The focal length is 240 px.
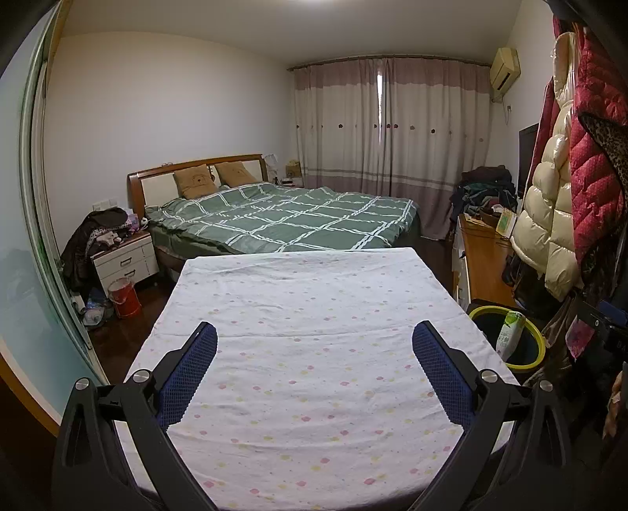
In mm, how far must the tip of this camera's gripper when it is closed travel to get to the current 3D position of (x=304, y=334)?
278

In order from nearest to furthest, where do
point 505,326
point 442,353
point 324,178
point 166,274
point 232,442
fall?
point 442,353, point 232,442, point 505,326, point 166,274, point 324,178

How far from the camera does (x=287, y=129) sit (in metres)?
3.472

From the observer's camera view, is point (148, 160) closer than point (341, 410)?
No

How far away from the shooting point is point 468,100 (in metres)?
2.085

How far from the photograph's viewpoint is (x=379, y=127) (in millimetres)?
2844

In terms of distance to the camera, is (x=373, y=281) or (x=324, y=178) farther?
(x=324, y=178)

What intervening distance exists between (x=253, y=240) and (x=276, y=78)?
313.5cm

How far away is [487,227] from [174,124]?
3181mm

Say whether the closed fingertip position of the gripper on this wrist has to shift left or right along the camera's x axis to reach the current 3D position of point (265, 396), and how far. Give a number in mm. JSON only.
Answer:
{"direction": "left", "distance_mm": 61}

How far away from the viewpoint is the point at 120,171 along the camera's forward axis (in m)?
1.644

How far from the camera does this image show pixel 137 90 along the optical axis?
1.472 m

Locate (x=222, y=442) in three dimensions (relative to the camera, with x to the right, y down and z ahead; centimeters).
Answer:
(-10.5, 21.4, 20.8)

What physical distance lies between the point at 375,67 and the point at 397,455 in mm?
3756

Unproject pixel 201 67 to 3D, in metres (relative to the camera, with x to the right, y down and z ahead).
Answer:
(-1.299, -2.246, 1.955)

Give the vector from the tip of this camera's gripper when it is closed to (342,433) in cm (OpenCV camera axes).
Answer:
(3.6, 16.9, 9.7)

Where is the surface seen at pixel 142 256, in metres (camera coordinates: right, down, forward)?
(-1.440, -0.020, 1.694)

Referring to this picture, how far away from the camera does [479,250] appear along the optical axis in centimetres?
120.3

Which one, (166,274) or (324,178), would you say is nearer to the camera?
(166,274)

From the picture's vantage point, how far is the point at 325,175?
11.355 ft

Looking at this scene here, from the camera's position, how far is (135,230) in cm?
171.6

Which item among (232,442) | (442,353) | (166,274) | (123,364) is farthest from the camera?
(166,274)

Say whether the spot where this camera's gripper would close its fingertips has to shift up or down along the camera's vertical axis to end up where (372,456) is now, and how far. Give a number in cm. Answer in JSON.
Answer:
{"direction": "down", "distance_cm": 18.4}

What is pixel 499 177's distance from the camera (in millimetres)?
1910

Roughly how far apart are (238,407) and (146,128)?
261.7 centimetres

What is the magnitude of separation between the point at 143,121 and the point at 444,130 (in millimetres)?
3461

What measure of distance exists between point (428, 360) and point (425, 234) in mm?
3246
